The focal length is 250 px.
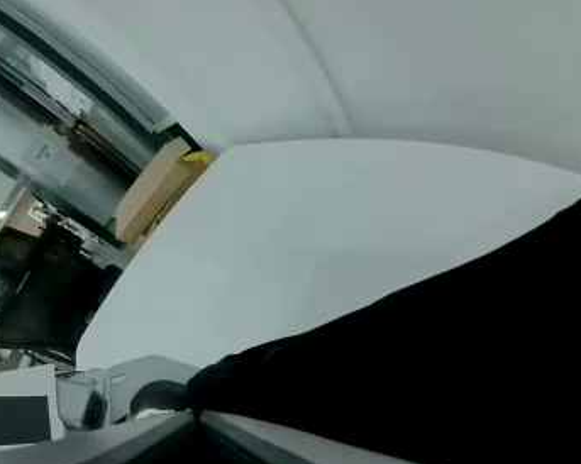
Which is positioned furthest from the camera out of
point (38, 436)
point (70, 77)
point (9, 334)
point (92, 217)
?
point (92, 217)

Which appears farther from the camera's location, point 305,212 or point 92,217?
point 92,217

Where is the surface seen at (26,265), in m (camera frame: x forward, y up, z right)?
(0.568, -0.068, -0.884)

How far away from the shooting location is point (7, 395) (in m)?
0.055

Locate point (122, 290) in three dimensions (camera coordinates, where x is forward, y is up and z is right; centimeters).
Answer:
(44.9, -11.5, -34.8)

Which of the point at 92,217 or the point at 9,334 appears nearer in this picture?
the point at 9,334

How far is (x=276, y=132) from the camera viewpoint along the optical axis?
504 millimetres

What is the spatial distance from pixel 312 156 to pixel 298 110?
3.88 inches

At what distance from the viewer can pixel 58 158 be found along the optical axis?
6.700 feet

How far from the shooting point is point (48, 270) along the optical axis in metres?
0.651

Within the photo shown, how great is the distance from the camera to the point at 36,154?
185.7cm

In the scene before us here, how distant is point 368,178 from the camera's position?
0.318m

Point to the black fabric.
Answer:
(480, 370)

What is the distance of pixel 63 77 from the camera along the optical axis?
99.1 cm

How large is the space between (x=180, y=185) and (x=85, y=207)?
2637 mm

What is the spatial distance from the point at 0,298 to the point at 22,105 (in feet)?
8.745

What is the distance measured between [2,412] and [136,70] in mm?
636

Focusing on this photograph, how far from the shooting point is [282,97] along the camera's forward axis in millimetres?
428
